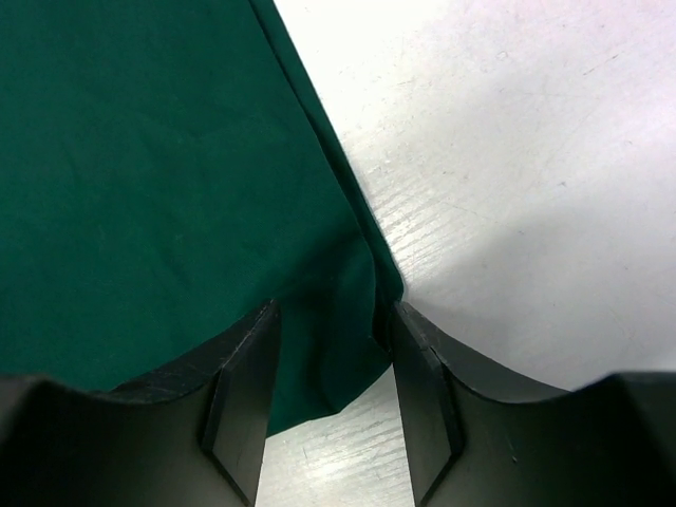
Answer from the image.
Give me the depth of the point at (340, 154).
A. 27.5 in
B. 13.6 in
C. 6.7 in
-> C
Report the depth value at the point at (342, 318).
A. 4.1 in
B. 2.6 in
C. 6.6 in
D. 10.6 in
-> C
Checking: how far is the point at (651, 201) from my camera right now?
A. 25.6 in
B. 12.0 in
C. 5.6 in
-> C
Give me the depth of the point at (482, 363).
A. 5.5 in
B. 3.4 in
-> B
